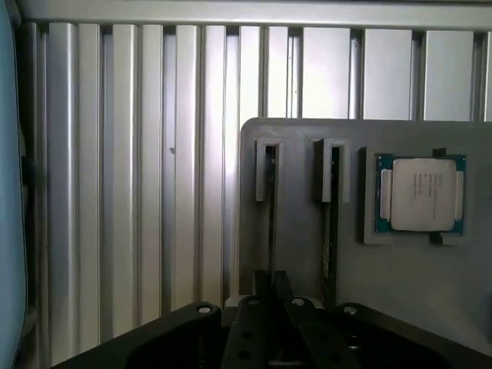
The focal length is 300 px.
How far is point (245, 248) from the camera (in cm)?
18.9
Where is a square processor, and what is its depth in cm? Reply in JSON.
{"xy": [419, 190], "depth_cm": 17.2}
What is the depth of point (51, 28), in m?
0.189
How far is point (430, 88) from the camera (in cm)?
19.2
